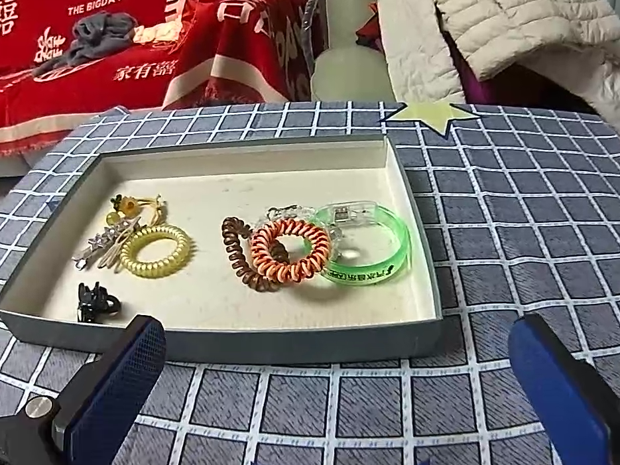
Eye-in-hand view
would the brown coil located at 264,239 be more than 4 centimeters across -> Yes
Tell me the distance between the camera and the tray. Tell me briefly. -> 24.3 centimeters.
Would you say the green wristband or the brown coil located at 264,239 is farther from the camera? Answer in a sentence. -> The more distant is the green wristband.
